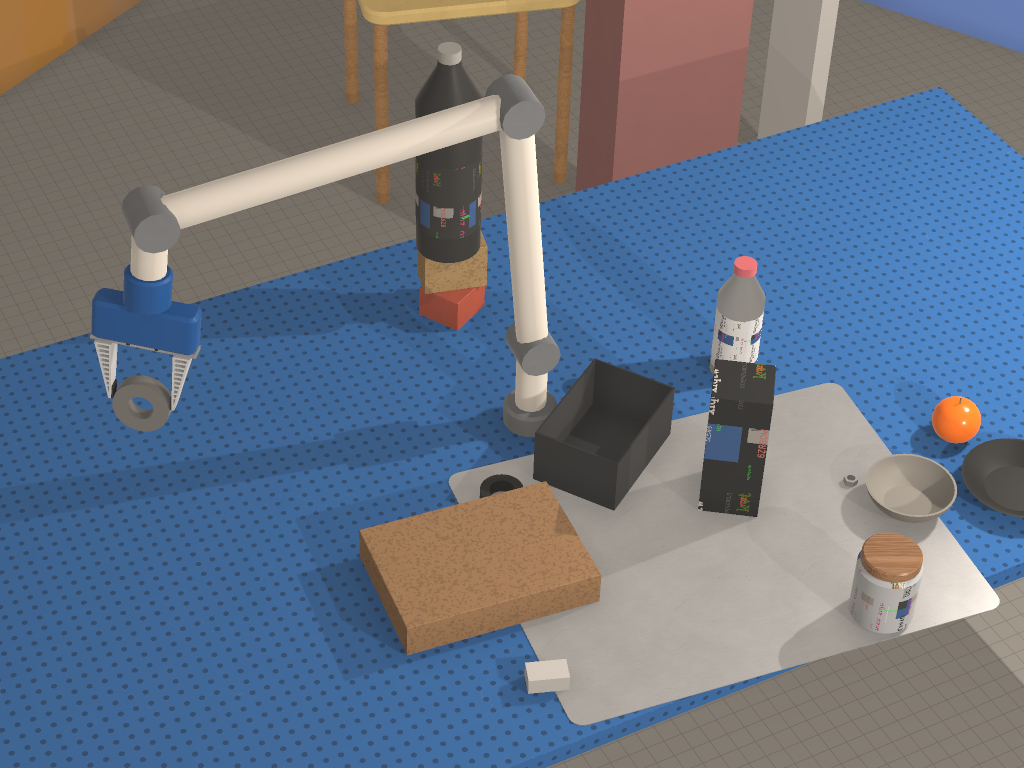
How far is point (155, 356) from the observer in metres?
2.87

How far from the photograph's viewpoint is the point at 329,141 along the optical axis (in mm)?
4569

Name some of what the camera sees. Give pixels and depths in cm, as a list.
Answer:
- bottle (739, 315): 277.9 cm
- bin (603, 433): 277.0 cm

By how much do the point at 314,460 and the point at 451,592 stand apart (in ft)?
1.09

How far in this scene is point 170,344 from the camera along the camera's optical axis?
8.020 feet

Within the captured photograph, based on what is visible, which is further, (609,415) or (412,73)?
(412,73)

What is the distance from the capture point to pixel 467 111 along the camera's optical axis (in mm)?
2420

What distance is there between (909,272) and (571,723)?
985 millimetres

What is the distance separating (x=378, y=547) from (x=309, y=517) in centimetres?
14.2

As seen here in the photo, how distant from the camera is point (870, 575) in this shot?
2472 mm

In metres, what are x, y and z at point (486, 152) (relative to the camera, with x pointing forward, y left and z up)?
(4.553, 0.055, 0.499)

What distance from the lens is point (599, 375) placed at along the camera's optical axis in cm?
277.4

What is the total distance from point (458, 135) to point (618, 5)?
1328 millimetres

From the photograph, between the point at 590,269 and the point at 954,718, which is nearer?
the point at 590,269

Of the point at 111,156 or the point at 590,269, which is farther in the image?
the point at 111,156

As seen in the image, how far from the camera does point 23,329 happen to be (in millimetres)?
4070

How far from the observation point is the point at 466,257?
9.365ft

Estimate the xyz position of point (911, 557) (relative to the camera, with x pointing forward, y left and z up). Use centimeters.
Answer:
(247.4, -46.8, -20.3)
